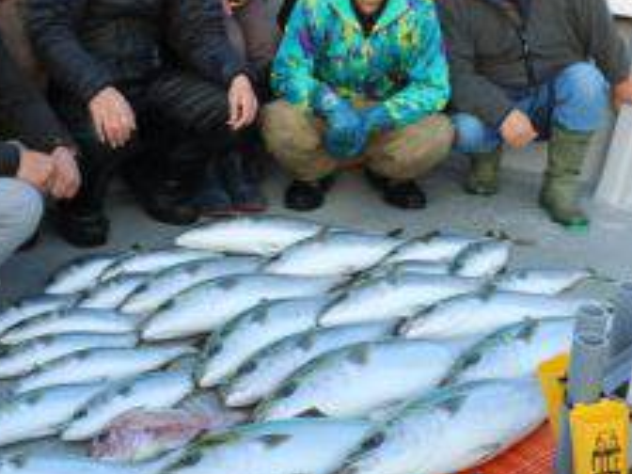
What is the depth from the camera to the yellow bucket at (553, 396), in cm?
228.2
